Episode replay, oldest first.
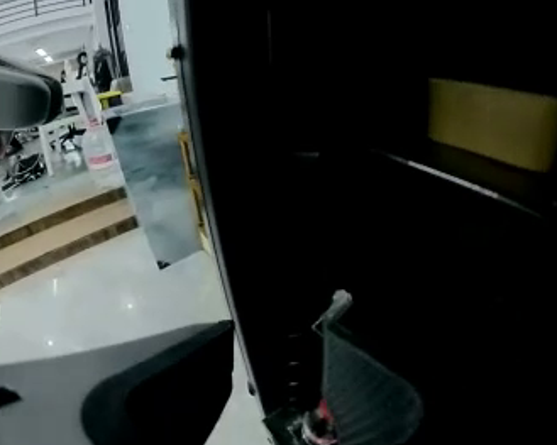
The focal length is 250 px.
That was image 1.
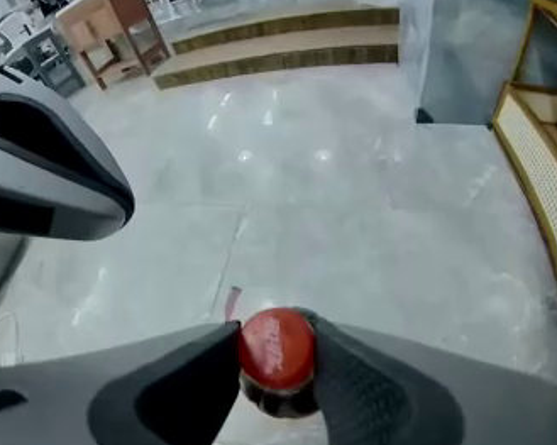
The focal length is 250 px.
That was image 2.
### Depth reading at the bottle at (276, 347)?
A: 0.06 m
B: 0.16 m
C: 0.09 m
C

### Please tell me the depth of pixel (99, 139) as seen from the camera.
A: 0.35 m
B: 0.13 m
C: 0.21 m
B

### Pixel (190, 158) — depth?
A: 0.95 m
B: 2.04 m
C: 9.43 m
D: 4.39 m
A

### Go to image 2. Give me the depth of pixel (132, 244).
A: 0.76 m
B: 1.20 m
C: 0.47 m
A

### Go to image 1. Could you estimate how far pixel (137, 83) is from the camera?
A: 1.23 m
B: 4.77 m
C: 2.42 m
C

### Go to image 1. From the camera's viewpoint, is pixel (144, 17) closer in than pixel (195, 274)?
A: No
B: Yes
A

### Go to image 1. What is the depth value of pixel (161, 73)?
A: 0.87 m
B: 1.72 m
B

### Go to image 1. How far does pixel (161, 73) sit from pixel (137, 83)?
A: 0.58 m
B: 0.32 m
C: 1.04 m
C

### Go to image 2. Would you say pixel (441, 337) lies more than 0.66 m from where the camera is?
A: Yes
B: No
B

